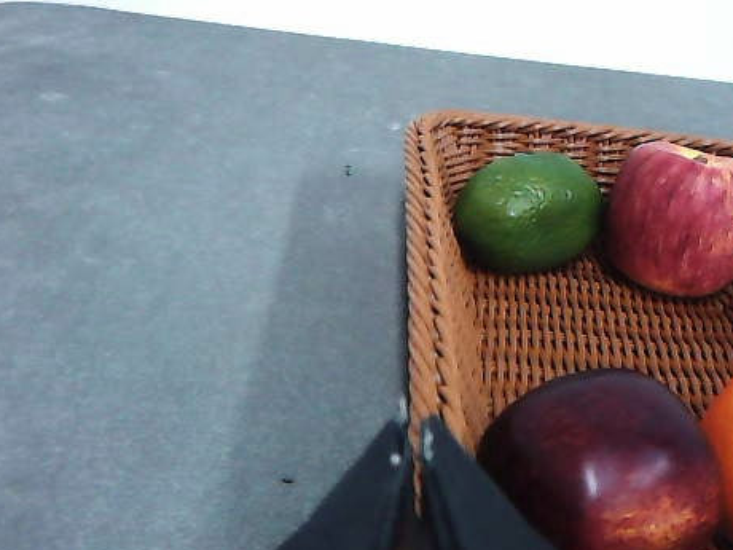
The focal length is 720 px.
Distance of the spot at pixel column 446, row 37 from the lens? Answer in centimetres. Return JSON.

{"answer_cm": 70.2}

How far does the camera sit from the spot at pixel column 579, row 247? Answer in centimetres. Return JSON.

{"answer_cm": 34.8}

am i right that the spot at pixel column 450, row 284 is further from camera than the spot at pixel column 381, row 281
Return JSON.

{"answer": false}

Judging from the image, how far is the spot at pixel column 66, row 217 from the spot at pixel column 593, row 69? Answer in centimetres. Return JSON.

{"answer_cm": 52.7}

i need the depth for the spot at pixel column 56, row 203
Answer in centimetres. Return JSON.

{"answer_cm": 40.3}

